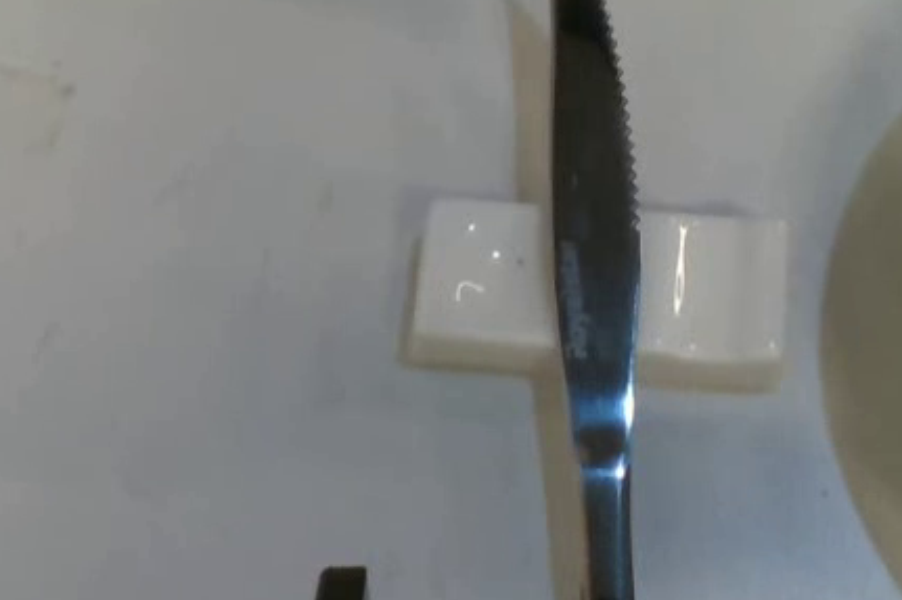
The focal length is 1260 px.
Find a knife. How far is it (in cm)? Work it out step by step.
Position in the image: (595, 218)
Edges: (565, 360), (634, 359)
Size in pixels = √((634 − 565)² + (360 − 359)²) = 69 px
Actual size ≈ 1.3 cm
Distance from the camera = focal length × actual size ÷ size in pixels = 1260 × 1.3 ÷ 69 = 23.7 cm
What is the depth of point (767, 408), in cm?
25.8
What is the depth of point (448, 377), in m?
0.267
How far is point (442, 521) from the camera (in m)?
0.257
